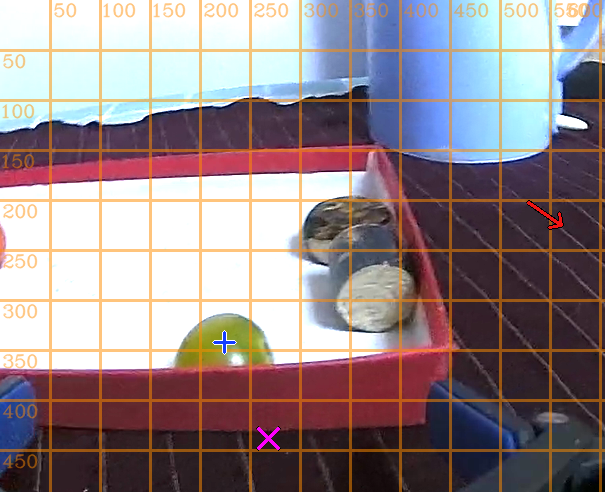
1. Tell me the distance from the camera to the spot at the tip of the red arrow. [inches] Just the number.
12
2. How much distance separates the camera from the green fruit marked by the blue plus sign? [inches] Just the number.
8
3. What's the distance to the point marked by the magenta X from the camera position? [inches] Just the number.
8
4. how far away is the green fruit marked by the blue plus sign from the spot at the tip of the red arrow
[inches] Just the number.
9
